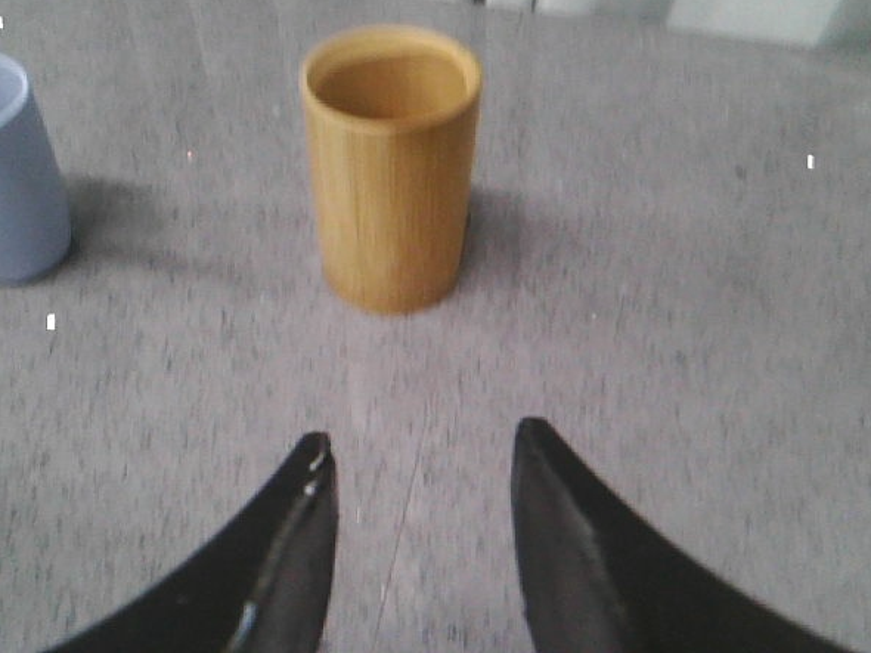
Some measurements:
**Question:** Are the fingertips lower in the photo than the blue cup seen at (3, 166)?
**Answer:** yes

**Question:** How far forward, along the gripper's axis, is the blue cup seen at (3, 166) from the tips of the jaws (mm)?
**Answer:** 238 millimetres

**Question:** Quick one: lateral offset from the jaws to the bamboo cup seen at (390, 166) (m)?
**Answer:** 0.014 metres left

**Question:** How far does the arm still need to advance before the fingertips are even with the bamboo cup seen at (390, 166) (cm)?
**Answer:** 19.7 centimetres

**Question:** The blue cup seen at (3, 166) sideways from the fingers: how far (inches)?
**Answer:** 7.6 inches left

